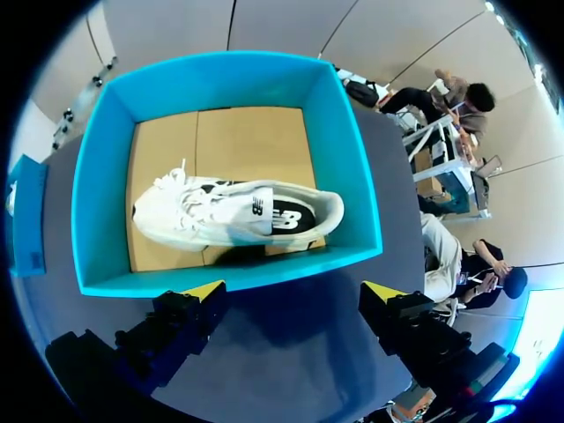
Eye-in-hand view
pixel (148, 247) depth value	233 millimetres.
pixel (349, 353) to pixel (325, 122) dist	470 millimetres.
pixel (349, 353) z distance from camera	322 millimetres.
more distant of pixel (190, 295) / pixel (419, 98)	Pixel (419, 98).
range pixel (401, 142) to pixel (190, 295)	584 millimetres.
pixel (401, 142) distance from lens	449 millimetres.
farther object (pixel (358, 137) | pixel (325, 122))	Pixel (325, 122).
